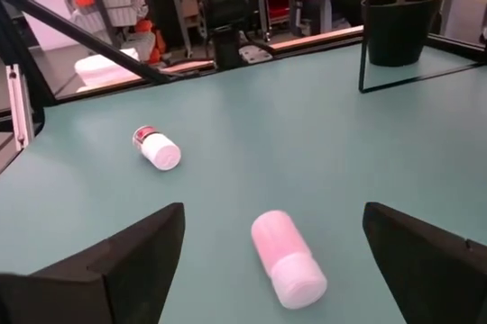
[request] Verify: width of the pink bottle @ (291, 266) > 0.6 in?
[reply] Yes.
[request] How long is it, the pink bottle @ (291, 266)? Answer in a sentence.
[reply] The span of the pink bottle @ (291, 266) along its longest direction is 2.6 in.
[request] What's the range from the camera to the pink bottle @ (291, 266)? Answer in a sentence.
[reply] From the look of it, the pink bottle @ (291, 266) is 7.2 in from the camera.
